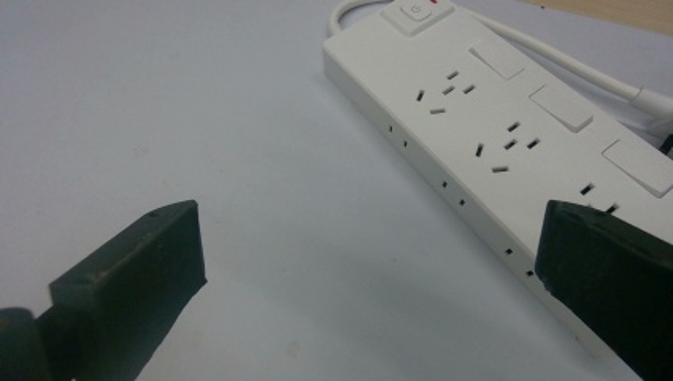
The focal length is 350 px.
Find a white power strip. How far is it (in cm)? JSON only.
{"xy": [508, 142], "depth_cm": 17.1}
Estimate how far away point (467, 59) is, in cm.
19.5
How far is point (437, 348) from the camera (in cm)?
15.7
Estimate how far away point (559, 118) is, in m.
0.172
